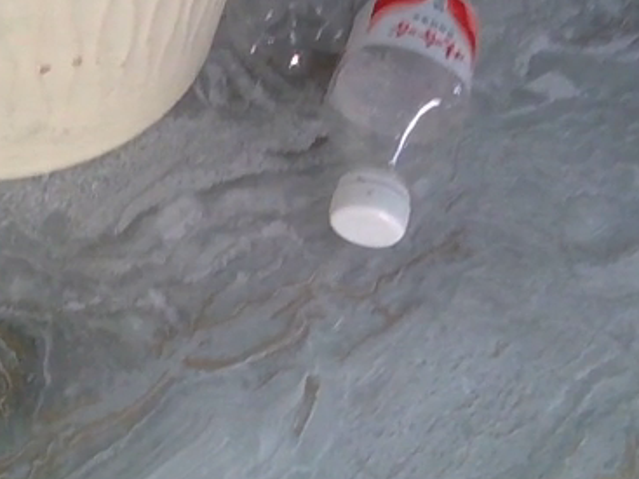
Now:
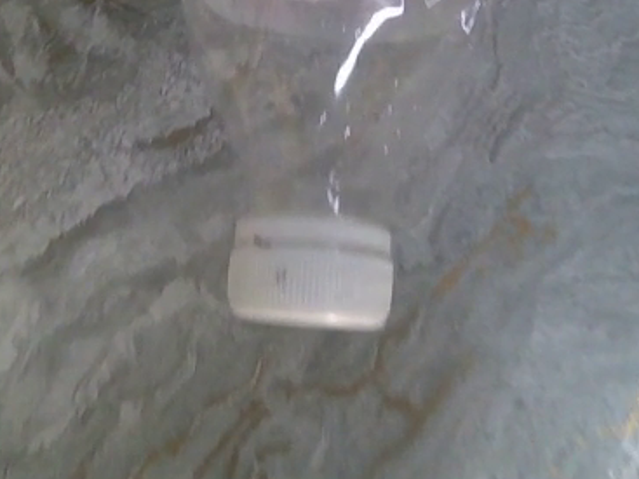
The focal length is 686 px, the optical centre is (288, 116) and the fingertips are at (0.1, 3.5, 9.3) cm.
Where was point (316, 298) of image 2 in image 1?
[383, 205]
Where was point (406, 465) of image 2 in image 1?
[381, 341]
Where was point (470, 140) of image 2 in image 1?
[437, 200]
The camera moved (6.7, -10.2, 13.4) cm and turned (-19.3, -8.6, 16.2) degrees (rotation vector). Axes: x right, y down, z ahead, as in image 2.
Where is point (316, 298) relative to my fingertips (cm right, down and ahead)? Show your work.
Match in image 1: (383, 205)
Lens distortion: small
Without the rotation = (383, 205) rotated by (19.3, 8.6, -16.2) degrees = (482, -74)
Parallax in y = -74 - 298 = -372 px
Pixels from centre = -74 - 116 = -190 px
Depth = (focal length * move down - pixels from centre * move ahead) / parallax = (686 * (-10.2) - (-190) * 13.4) / (-372) = (-6997.2 - (-2546)) / (-372) = -4451.2 / (-372) = 12.0 cm
Right of the camera = (x - centre x) * depth / focal length = (316 - 288) * 12.0 / 686 = 0.5 cm
Down from the camera = (y - centre y) * depth / focal length = (298 - 116) * 12.0 / 686 = 3.2 cm
Offset = (right, down, depth) - fingertips = (0.5, 3.2, 12.0) - (0.1, 3.5, 9.3) = (0.4, -0.3, 2.7) cm
If I closed now, would that point be between the fingertips? no
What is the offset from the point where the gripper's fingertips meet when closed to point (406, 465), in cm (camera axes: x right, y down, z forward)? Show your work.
Match in image 1: (381, 341)
Lens distortion: small
Without the rotation = (381, 341) rotated by (19.3, 8.6, -16.2) degrees = (509, 60)
Parallax in y = 60 - 465 = -405 px
Pixels from centre = 60 - 116 = -56 px
Depth = (focal length * move down - pixels from centre * move ahead) / parallax = (686 * (-10.2) - (-56) * 13.4) / (-405) = (-6997.2 - (-750.4)) / (-405) = -6246.8 / (-405) = 15.4 cm
Right of the camera = (x - centre x) * depth / focal length = (406 - 288) * 15.4 / 686 = 2.6 cm
Down from the camera = (y - centre y) * depth / focal length = (465 - 116) * 15.4 / 686 = 7.8 cm
Offset = (right, down, depth) - fingertips = (2.6, 7.8, 15.4) - (0.1, 3.5, 9.3) = (2.5, 4.3, 6.1) cm
If I closed now, would that point be between the fingertips? no
